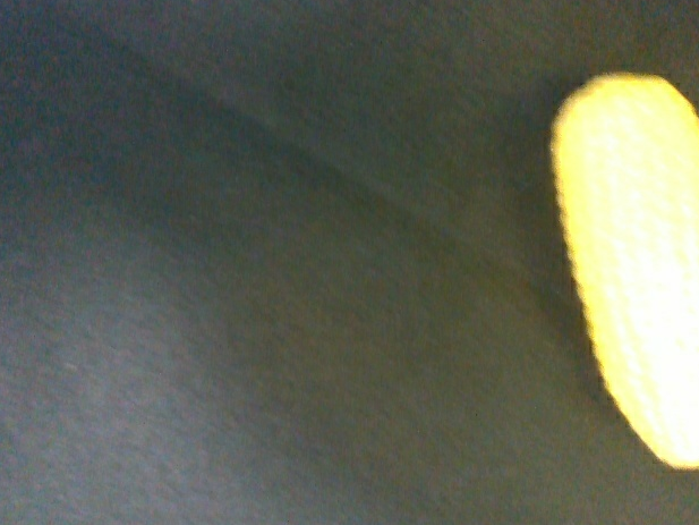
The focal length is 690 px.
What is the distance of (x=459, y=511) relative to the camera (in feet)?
0.607

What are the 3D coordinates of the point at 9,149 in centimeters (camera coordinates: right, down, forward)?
(-9.3, -3.1, 19.0)

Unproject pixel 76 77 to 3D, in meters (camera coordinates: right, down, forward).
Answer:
(-0.074, -0.050, 0.190)

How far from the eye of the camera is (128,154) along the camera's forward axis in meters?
0.189

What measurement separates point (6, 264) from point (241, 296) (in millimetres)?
65

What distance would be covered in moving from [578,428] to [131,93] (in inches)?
5.92

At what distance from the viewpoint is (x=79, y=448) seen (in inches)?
7.43

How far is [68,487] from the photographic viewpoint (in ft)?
0.619

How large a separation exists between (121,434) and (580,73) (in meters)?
0.157

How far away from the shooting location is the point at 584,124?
0.161 meters

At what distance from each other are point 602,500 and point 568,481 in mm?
10

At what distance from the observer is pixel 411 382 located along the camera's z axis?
0.610 feet

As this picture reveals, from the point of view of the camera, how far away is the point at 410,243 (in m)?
0.186

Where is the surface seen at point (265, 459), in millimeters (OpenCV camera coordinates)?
(-23, 53, 187)

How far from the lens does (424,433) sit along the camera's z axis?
7.31 inches

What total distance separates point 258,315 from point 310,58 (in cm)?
7.1

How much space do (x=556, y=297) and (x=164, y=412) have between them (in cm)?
11.0

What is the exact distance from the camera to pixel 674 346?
15.7 centimetres
